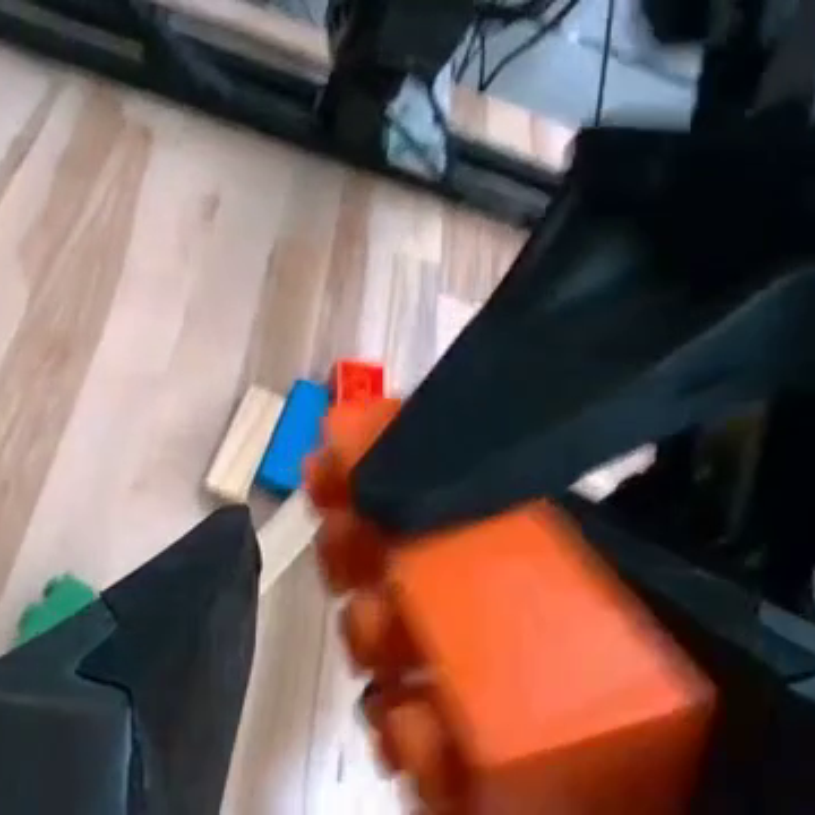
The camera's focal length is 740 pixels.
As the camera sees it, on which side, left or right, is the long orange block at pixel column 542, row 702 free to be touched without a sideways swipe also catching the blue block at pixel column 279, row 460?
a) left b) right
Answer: b)
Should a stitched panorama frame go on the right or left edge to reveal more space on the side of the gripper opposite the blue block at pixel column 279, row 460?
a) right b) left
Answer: a)
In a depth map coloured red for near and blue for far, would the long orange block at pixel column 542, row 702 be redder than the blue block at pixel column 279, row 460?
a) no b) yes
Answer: b)
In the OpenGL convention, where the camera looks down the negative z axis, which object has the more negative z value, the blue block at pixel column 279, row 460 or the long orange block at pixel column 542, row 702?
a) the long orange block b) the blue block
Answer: b)
